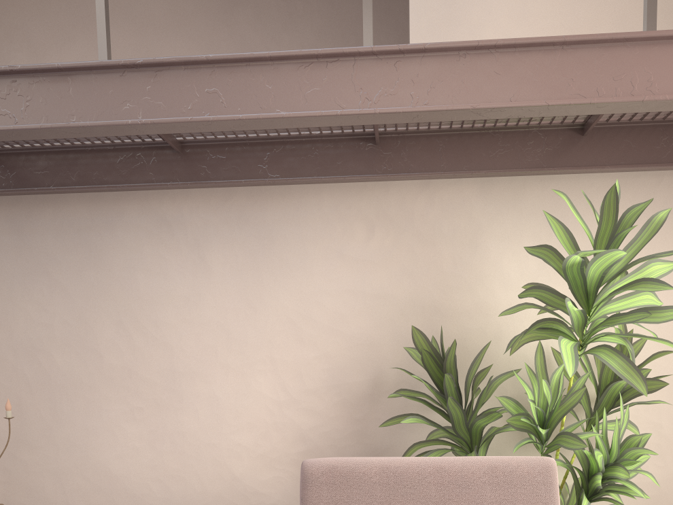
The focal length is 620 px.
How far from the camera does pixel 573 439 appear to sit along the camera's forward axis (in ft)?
6.12

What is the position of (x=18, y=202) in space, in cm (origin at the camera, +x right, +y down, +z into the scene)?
(-144, -21, 301)

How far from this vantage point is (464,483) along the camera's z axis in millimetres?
1727

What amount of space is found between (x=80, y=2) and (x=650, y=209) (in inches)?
170

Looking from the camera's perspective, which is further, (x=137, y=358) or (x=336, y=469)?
(x=137, y=358)

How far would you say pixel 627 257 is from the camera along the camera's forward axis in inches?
82.3

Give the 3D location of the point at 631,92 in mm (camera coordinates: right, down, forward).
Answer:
(920, -481, 2088)

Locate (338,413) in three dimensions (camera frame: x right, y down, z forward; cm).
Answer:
(0, 71, 270)

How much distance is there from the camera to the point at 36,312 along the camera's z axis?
9.57 ft

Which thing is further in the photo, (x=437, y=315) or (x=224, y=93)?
(x=437, y=315)

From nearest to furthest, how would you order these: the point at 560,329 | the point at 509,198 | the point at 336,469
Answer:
1. the point at 336,469
2. the point at 560,329
3. the point at 509,198

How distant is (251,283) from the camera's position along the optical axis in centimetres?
284

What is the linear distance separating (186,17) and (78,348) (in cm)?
302

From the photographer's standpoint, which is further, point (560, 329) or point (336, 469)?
point (560, 329)

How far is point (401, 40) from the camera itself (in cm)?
488

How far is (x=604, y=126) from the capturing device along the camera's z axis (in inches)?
109

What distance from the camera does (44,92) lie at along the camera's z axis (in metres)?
2.29

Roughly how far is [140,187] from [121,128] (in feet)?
2.31

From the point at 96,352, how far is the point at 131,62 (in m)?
1.29

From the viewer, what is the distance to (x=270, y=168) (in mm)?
2897

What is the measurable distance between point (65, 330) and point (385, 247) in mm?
1513

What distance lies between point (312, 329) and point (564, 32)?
1685 millimetres

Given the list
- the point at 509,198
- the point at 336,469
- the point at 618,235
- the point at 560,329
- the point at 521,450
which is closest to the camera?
the point at 336,469
